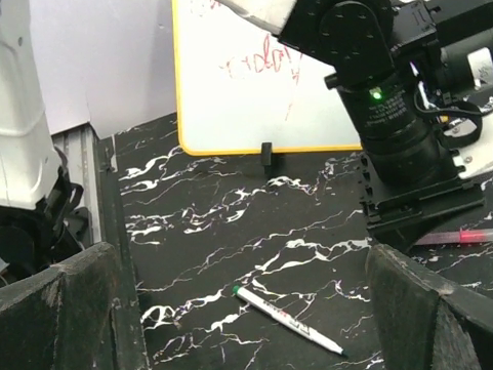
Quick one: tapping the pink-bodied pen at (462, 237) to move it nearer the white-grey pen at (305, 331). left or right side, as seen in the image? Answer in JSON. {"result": "right"}
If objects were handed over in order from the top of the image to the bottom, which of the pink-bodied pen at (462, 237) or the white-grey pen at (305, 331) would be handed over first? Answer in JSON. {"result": "the pink-bodied pen"}
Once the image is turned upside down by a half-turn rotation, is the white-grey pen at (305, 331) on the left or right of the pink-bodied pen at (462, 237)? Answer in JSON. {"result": "right"}
